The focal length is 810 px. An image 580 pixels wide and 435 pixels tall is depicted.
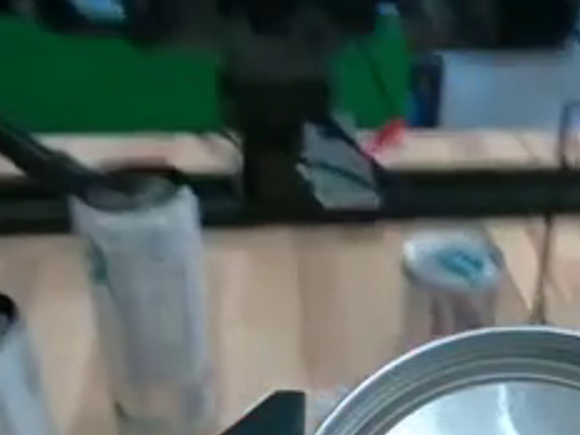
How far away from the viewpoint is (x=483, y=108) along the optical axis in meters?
3.130

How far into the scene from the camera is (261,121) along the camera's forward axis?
669mm

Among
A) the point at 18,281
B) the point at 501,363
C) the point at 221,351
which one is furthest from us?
the point at 18,281

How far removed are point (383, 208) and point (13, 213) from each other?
0.293 meters

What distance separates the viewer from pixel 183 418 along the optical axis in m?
0.470

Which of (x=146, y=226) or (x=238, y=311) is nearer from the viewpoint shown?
(x=146, y=226)

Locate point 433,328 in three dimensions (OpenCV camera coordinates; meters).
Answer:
(0.071, 0.054, 0.392)

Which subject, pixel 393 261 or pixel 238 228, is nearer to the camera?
pixel 393 261

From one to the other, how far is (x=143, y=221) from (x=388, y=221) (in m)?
0.332

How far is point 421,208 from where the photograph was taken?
0.700 metres

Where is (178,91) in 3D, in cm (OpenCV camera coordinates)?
(-19.8, -23.3, 162.6)

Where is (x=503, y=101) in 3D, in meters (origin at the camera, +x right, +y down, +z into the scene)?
(0.857, -0.468, 3.214)

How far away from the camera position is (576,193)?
717 millimetres

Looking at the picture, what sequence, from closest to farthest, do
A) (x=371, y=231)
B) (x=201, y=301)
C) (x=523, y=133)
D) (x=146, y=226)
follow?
(x=146, y=226) < (x=201, y=301) < (x=371, y=231) < (x=523, y=133)

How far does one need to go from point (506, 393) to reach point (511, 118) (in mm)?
3117

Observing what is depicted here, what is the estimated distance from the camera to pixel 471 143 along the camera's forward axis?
0.845 m

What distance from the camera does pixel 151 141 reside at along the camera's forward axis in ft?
2.798

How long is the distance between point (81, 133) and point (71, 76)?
0.115 meters

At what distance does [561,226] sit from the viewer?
0.695 m

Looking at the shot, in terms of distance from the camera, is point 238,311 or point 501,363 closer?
point 501,363

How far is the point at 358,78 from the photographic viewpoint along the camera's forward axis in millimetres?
1656

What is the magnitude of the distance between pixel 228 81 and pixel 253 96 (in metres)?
0.022

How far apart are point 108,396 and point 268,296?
140mm
